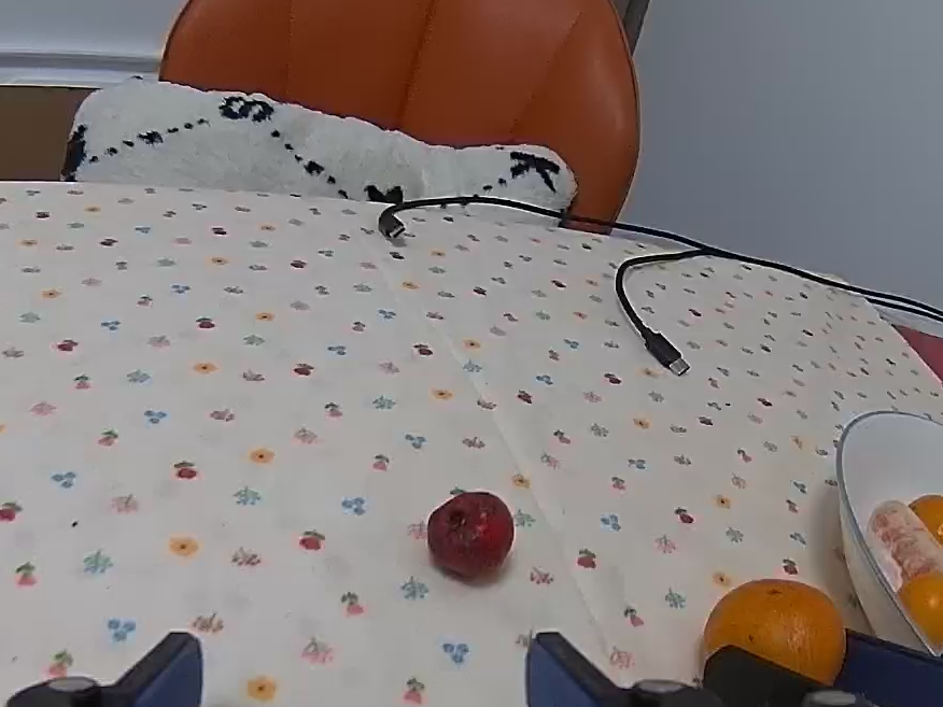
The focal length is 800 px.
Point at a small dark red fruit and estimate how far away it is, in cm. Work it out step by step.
Location: (469, 534)
Edge pixels: (426, 535), (512, 535)
Size in pixels = 512 - 426 = 86 px
Actual size ≈ 2.5 cm
Depth = focal length × actual size / size in pixels = 800 × 2.5 / 86 = 23.3 cm
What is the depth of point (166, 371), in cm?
28.0
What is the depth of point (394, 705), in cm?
19.5
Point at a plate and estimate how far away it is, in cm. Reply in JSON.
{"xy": [900, 455], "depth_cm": 30.0}
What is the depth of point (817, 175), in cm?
110.3
